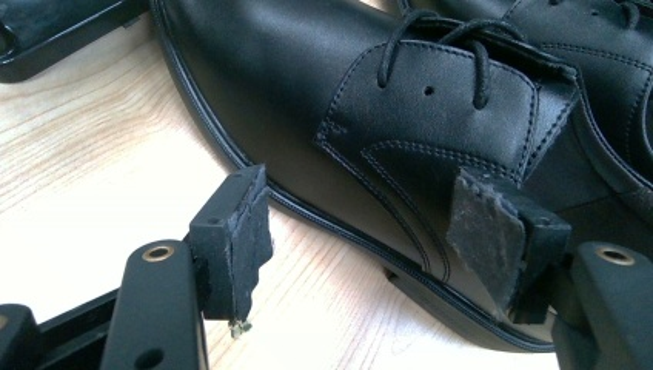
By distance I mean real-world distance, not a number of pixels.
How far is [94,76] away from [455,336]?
23.7 cm

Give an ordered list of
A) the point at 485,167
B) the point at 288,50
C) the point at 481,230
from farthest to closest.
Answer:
the point at 288,50 → the point at 485,167 → the point at 481,230

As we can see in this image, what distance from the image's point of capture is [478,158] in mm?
110

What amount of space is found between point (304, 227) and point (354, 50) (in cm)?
9.2

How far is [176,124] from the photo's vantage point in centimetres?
17.6

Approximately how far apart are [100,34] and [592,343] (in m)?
0.232

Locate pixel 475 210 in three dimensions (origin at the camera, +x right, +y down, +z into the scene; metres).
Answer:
(0.039, 0.007, 0.087)

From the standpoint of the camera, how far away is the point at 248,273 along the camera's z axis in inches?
3.34

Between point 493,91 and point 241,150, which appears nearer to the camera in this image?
point 493,91

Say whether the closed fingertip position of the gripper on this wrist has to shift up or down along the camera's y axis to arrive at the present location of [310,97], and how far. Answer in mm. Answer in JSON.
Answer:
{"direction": "up", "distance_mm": 37}

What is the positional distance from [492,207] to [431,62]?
0.199 feet

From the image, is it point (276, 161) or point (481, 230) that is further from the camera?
point (276, 161)

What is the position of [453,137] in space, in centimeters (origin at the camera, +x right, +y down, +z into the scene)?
(4.3, -1.6, 11.3)

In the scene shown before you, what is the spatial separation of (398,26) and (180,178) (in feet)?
0.401

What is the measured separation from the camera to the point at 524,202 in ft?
0.248

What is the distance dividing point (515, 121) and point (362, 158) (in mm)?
53

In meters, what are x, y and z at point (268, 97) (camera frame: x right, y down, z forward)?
(-0.025, -0.037, 0.143)

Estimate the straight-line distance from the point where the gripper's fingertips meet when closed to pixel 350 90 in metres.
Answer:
0.041

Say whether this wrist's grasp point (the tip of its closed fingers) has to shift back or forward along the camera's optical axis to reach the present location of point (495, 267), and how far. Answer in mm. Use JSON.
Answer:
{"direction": "back", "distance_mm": 31}

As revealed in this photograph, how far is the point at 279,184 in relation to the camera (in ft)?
0.548

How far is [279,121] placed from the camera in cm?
14.3

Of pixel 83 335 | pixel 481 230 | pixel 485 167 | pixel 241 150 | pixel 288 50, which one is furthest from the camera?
pixel 241 150

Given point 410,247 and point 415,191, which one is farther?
point 410,247

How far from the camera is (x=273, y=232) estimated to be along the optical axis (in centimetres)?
17.3

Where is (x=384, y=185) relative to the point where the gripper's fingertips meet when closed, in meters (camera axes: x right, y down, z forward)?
(0.012, -0.002, 0.017)

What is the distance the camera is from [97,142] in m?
0.161

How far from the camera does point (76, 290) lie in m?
0.140
